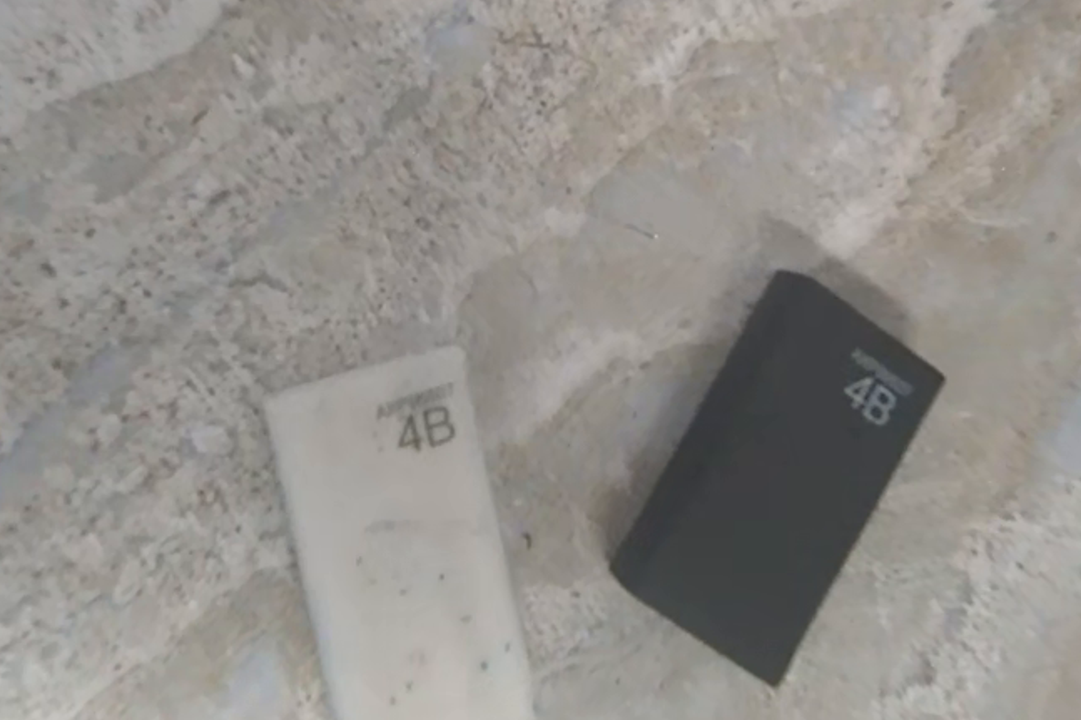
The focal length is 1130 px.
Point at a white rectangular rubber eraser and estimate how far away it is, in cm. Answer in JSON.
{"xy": [380, 460], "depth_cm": 13.3}
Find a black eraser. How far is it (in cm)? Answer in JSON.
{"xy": [771, 488], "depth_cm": 14.3}
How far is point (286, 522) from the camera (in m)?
0.140
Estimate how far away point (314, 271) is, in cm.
14.0
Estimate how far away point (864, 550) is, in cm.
15.6
